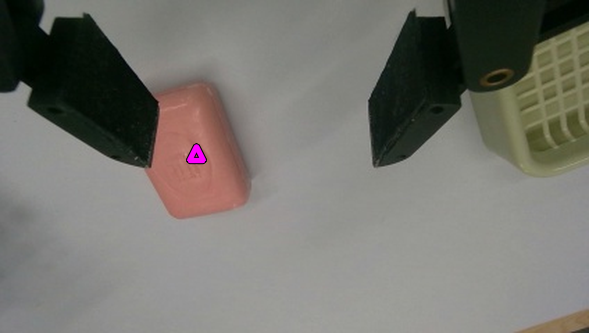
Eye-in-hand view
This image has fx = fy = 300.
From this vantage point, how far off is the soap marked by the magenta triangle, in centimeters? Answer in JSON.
{"value_cm": 16.7}
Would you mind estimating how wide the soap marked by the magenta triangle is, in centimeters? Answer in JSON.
{"value_cm": 5.4}
